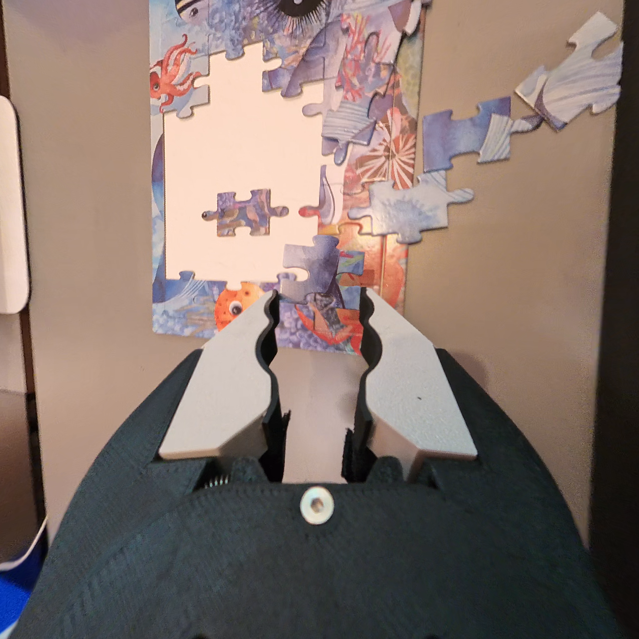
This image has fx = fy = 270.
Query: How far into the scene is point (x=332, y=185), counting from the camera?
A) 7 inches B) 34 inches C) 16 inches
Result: A
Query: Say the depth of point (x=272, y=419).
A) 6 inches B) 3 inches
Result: B
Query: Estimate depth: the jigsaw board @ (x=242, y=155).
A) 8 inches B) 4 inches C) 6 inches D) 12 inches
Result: A
